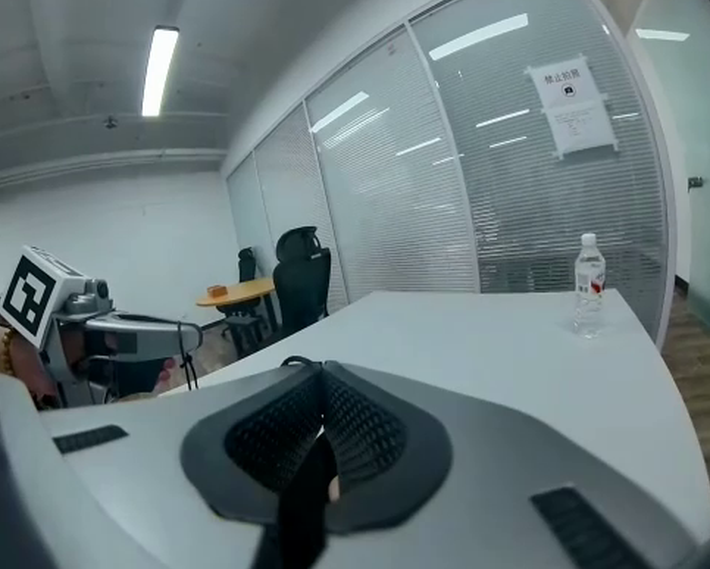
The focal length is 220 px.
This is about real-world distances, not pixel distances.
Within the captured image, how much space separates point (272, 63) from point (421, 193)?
2.211m

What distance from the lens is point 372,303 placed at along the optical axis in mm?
981

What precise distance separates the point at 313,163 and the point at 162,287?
108.27 inches

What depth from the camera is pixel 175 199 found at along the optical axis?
251.7 cm

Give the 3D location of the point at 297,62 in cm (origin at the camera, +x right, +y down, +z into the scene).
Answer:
(-48.1, -206.9, 143.1)

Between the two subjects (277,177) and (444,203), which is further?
(277,177)

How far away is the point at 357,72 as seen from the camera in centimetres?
120.0

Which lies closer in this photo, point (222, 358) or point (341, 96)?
point (341, 96)

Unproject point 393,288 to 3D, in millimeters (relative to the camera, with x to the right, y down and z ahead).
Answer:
(284, 34, 1657)

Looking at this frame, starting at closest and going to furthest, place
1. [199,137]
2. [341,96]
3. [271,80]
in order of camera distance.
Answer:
[341,96]
[271,80]
[199,137]

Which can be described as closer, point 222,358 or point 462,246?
point 462,246

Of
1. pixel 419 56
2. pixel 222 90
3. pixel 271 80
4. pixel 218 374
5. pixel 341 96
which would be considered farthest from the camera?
pixel 222 90

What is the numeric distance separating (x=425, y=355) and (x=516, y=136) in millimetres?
1151

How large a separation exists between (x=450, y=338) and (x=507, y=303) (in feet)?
0.929

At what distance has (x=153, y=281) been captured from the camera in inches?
94.37

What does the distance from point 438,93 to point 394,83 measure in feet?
1.075

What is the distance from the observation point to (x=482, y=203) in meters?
1.094

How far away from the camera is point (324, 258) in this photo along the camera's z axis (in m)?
1.251

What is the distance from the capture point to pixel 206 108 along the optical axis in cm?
215.5

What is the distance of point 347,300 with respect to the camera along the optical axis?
1.996m

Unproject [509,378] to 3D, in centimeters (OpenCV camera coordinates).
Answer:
(29.8, 18.6, 38.4)

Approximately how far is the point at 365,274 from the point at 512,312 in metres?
1.241

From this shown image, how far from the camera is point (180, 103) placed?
1860 millimetres
